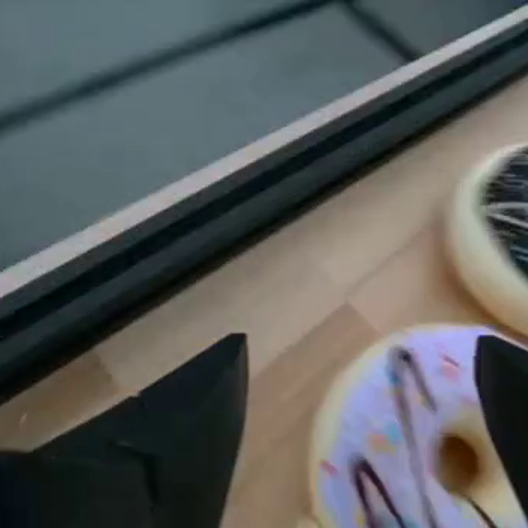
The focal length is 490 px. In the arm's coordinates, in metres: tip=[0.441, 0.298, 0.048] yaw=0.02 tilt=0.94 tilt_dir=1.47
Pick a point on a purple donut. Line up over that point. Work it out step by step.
Purple donut: at (430, 439)
Where the gripper would land: (350, 389)
Gap right in the image ≈ 0.020 m
Gap up in the image ≈ -0.011 m
Image right, in the arm's axes = (cos(yaw), sin(yaw)) = (cos(0.02), sin(0.02)) = (1.000, 0.020)
Image up, in the arm's axes = (-sin(yaw), cos(yaw)) = (-0.020, 1.000)
Move = gap right × image right + gap up × image up = 0.020 × (1.000, 0.020) + (-0.011) × (-0.020, 1.000) = (0.020, -0.011) m
New position = tip + move = (0.441, 0.298) + (0.020, -0.011) = (0.461, 0.287) m
Distance to move = √(0.020² + (-0.011)²) = 0.023 m
Lined up before moving (within 0.02 m)? 0.023 ≥ 0.02, so no
